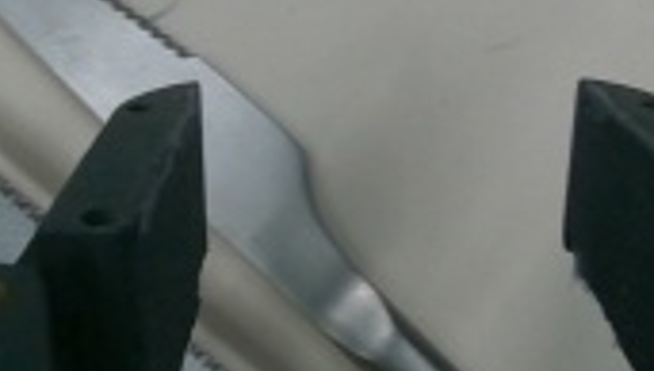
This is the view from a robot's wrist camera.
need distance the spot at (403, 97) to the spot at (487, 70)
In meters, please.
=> Approx. 0.016 m.
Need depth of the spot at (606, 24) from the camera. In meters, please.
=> Approx. 0.153 m.
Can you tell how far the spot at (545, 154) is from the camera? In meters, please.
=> Approx. 0.151 m.
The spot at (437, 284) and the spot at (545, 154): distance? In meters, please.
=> Approx. 0.030 m.
